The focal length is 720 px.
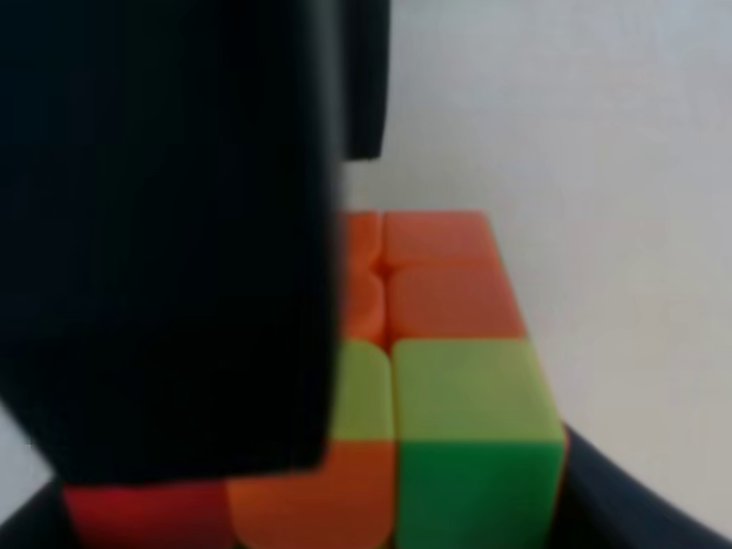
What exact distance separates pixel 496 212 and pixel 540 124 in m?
0.08

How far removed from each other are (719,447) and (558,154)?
20.8 cm

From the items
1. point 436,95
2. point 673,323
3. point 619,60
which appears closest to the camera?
point 673,323

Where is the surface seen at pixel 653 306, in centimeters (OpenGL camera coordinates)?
(17.6, -2.0, -44.1)

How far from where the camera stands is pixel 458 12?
52.3cm

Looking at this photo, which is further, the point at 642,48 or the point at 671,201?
the point at 642,48

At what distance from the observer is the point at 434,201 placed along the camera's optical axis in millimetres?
447

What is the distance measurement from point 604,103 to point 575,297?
0.15 meters

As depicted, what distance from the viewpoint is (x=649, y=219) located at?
47.1 cm

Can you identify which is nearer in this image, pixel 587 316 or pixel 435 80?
pixel 587 316

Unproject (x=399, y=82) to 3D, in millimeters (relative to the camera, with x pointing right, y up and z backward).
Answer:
(22, 126, -479)

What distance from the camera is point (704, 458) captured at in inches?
15.16

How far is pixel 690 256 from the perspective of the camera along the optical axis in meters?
0.46

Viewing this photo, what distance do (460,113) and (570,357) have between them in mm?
176

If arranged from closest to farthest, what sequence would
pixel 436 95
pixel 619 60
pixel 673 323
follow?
pixel 673 323, pixel 436 95, pixel 619 60

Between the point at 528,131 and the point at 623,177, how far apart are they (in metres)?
0.07

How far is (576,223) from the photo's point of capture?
0.46m

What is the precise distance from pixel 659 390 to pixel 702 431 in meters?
0.03

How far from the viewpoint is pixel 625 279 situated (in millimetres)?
449

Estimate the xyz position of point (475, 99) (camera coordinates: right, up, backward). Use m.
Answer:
(0.074, 0.118, -0.489)

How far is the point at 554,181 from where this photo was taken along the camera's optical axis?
1.557 feet

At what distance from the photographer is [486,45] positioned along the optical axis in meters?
0.51
